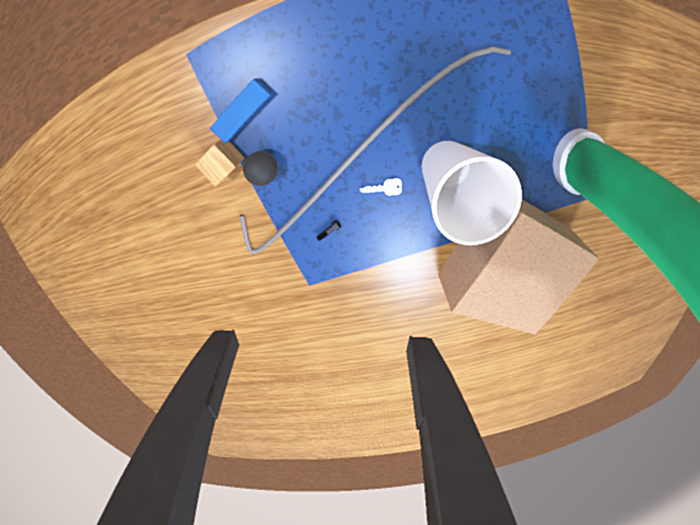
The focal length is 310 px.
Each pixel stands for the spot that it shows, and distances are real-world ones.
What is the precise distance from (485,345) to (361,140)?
17.25 inches

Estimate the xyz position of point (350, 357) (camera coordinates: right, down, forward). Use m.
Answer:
(0.001, 0.172, 0.555)

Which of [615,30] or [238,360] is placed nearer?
[615,30]

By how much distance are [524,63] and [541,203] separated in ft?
0.629

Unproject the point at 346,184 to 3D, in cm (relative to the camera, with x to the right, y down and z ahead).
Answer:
(-0.5, -9.2, 36.4)

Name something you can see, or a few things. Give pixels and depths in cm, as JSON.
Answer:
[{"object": "block", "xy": [241, 109], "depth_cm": 29.2}, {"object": "box", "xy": [517, 272], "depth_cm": 34.3}, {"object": "key", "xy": [386, 187], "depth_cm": 36.4}, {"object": "bolt", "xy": [329, 230], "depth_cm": 38.9}, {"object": "cup", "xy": [469, 193], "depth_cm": 33.7}, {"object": "ball", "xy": [260, 168], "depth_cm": 31.2}]

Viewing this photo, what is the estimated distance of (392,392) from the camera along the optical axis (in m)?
0.633

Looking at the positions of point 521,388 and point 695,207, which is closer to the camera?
point 695,207

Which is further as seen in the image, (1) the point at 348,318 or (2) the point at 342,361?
(2) the point at 342,361

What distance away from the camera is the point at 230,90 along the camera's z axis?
11.53 inches

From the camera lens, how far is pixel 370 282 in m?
0.452

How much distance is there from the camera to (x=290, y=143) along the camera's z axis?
0.333 meters

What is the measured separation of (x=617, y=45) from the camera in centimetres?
23.1

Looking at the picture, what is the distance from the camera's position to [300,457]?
2.935 ft

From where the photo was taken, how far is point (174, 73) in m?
0.274

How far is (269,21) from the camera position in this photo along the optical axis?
0.250 metres

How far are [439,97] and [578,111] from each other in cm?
19.5

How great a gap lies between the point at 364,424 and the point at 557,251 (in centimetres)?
62.8
